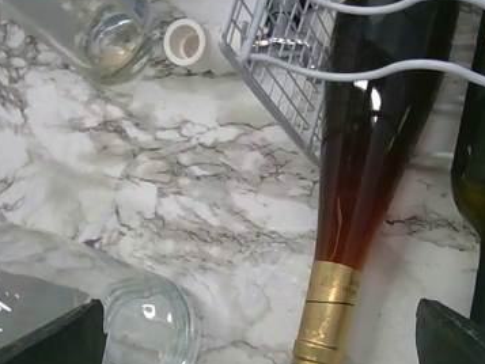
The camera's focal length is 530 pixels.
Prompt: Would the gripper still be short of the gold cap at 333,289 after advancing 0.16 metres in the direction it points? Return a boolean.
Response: False

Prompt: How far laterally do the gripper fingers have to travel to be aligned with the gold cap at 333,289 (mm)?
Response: right by 37

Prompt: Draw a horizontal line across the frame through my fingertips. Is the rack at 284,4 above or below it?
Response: Above

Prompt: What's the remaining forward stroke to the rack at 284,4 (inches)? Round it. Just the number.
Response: 12

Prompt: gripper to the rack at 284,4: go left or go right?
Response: right

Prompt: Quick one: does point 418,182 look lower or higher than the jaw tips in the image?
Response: Higher

